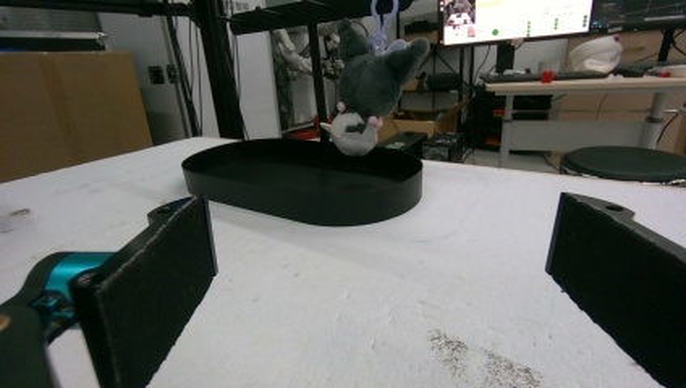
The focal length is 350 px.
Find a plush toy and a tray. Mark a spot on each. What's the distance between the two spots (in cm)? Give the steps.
Plush toy: at (377, 71), depth ≈ 33.7 cm
Tray: at (292, 180), depth ≈ 41.7 cm
Offset in the image plane ≈ 13.8 cm
Depth offset = 41.7 - 33.7 = 8.0 cm
Straight-line distance = sqrt(offset in the image plane^2 + depth offset^2) = sqrt(13.8^2 + 8.0^2) = 16.0 cm
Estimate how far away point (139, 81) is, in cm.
222.6
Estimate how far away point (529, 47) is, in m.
2.782
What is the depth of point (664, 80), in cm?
109.4
